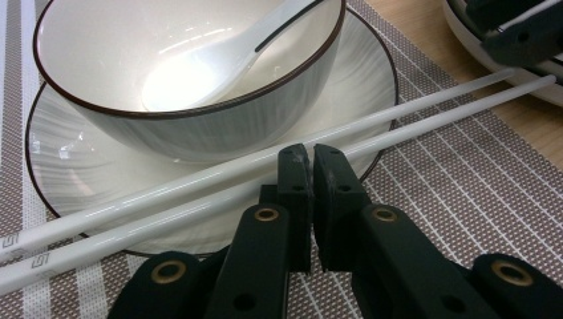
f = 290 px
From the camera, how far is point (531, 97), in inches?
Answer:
6.6 inches
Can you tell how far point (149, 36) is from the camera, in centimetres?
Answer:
14.4 centimetres
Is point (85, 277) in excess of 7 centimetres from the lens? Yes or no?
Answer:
yes
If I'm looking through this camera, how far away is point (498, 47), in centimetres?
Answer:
10.2 centimetres
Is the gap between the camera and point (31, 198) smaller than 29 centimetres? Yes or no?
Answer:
yes
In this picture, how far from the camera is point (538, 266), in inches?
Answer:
4.8 inches
